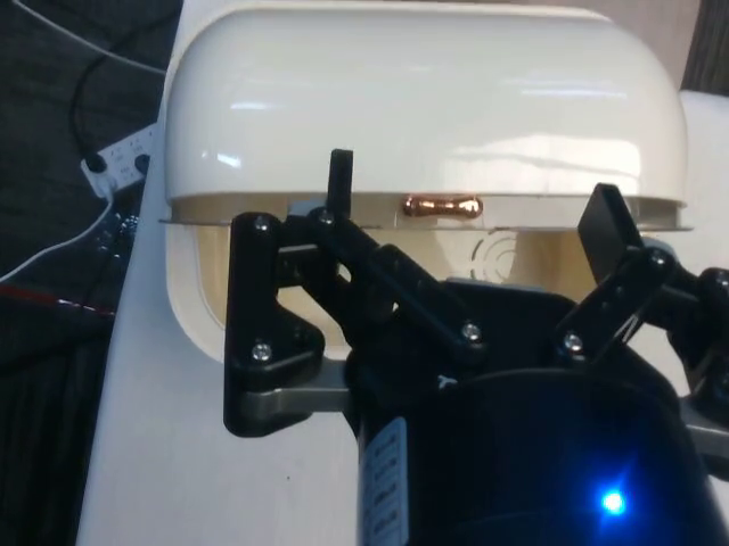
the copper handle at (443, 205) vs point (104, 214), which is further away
point (104, 214)
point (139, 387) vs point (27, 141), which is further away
point (27, 141)
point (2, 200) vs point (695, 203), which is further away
point (2, 200)
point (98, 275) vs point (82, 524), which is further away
point (98, 275)
